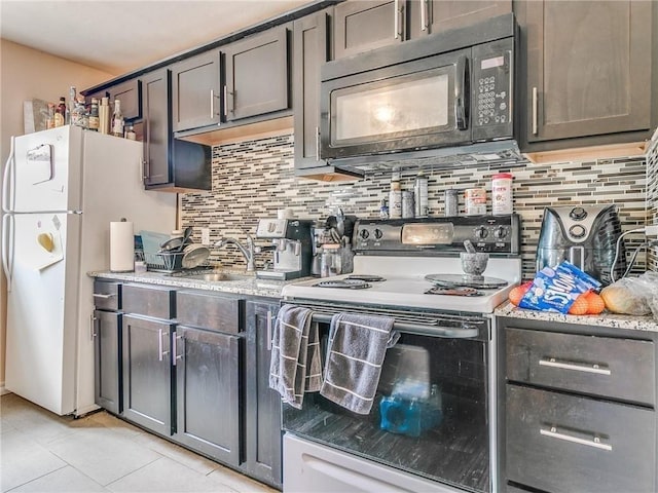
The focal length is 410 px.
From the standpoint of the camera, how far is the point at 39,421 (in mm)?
2420

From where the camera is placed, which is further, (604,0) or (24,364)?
(24,364)

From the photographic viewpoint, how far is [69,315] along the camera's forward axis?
7.87ft

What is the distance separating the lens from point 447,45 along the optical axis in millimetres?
1528

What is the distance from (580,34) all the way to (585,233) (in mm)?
688

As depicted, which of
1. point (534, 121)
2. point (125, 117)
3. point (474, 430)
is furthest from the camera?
point (125, 117)

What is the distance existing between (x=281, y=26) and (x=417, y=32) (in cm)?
76

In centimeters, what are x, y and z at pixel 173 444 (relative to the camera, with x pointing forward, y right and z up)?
(216, -81, -103)

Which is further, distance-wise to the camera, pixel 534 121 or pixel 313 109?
pixel 313 109

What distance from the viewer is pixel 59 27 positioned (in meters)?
2.54

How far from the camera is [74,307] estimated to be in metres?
2.42

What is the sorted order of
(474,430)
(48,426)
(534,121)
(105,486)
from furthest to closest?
(48,426)
(105,486)
(534,121)
(474,430)

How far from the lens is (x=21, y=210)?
2.64 metres

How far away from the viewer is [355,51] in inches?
73.1

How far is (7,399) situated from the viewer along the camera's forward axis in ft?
8.98

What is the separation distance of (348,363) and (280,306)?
16.1 inches

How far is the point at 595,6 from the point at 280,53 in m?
1.35

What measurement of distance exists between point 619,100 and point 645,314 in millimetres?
716

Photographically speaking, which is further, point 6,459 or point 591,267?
point 6,459

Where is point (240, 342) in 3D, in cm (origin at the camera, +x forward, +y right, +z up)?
(180, -39, -42)

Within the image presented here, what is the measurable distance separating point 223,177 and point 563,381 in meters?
2.32

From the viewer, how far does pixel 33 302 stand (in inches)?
101

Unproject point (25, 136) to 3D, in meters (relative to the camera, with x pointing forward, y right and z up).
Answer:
(2.62, -1.93, 0.70)
